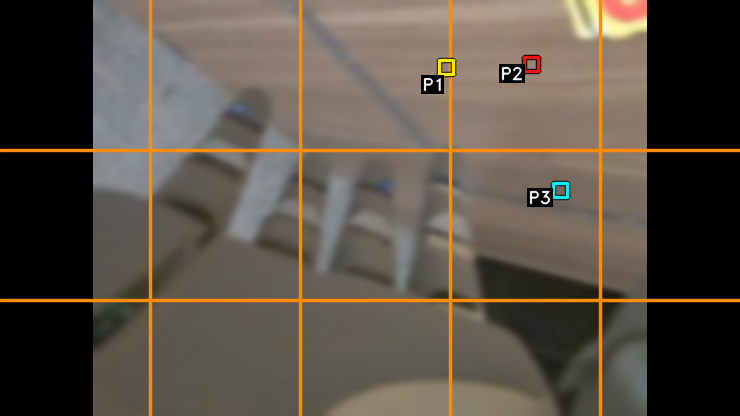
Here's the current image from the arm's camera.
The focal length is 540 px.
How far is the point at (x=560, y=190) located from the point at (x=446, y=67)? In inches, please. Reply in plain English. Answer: 6.8in
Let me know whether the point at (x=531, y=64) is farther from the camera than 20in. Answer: No.
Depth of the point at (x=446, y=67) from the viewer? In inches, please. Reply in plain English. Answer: It's about 13.3in away.
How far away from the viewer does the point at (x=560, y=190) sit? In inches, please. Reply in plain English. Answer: 17.6in, roughly.
